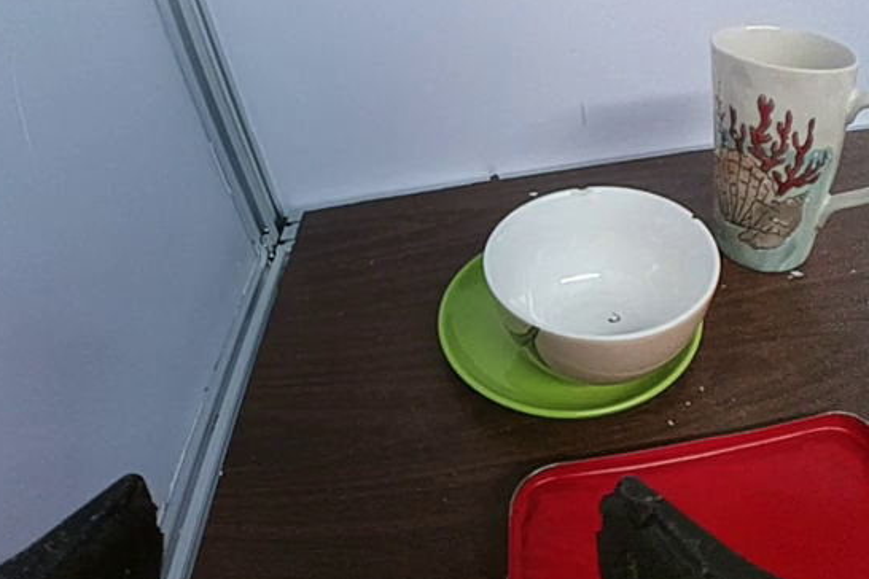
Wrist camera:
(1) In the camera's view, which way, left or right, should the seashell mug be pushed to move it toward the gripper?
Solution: left
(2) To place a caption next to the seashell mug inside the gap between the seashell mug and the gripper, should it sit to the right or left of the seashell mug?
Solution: left
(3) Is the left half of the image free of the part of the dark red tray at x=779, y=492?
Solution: yes
